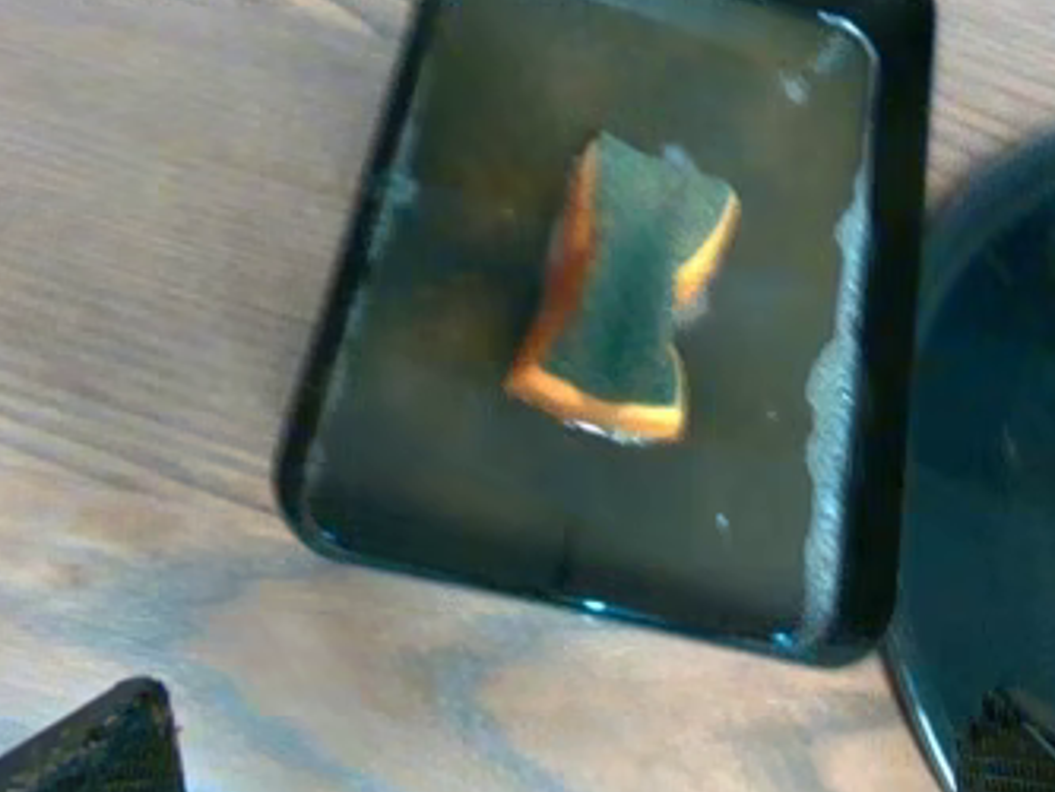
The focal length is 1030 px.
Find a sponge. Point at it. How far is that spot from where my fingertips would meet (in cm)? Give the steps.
Where the fingertips would meet: pixel (562, 739), depth ≈ 9.5 cm
Sponge: pixel (651, 217), depth ≈ 33.7 cm
Ahead = object depth − fingertip depth = 33.7 − 9.5 = 24.2 cm
Right of the fingertips ≈ 2.6 cm
Down from the fingertips ≈ -8.6 cm
Total distance = √(ahead² + right² + down²) = √(24.2² + 2.6² + (-8.6)²) = 25.8 cm
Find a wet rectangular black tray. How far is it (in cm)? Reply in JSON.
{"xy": [651, 14], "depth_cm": 39.8}
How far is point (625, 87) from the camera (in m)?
0.386
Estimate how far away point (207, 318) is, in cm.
32.6
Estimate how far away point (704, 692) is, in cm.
32.4
